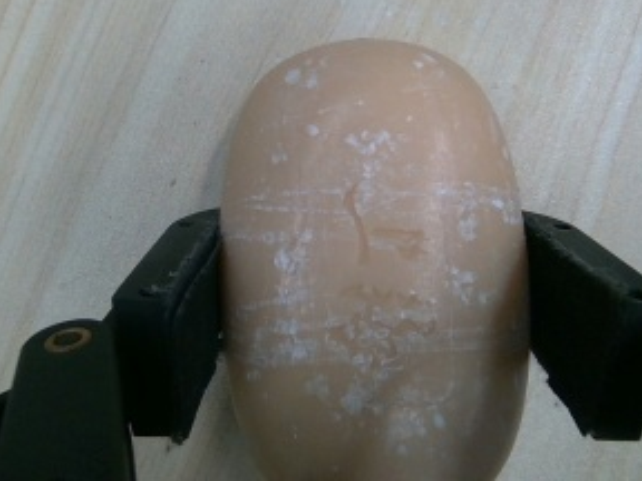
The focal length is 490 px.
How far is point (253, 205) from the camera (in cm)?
7.9
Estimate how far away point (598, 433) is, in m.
0.071
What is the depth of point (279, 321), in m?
0.073
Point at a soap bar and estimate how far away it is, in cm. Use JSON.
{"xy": [375, 310], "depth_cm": 7.0}
